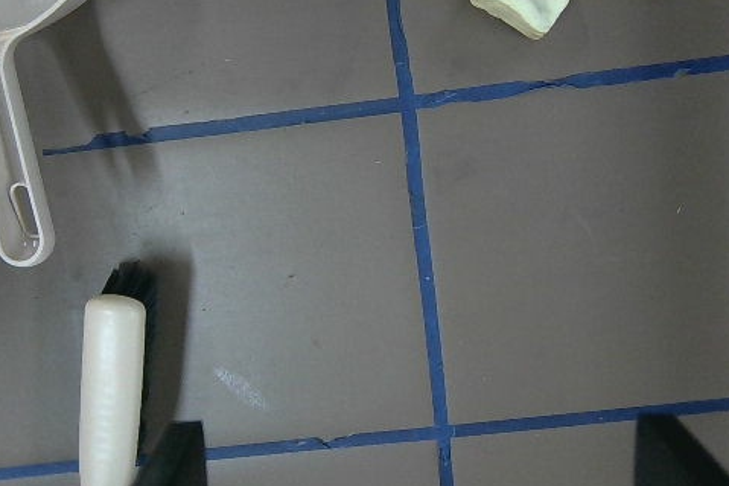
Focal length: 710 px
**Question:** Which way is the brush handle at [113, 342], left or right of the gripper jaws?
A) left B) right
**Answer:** A

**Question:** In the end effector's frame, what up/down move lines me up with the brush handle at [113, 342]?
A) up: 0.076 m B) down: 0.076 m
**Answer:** B

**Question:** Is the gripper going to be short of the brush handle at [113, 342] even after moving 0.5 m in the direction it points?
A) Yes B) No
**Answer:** B

